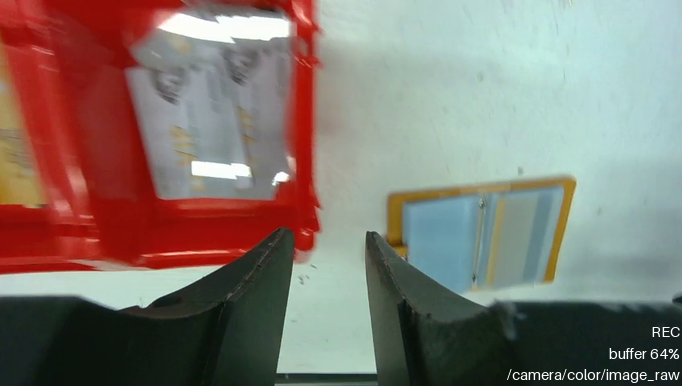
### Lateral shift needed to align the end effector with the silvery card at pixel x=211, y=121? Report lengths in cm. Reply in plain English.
7.8 centimetres left to line up with the silvery card at pixel x=211, y=121.

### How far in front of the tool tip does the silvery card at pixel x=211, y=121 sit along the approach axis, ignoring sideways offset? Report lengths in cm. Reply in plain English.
Around 9.6 centimetres forward.

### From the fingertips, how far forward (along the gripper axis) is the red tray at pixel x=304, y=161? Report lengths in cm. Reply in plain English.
5.1 centimetres.

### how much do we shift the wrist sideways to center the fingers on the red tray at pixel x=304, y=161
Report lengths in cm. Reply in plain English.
Should be 1.4 centimetres left.

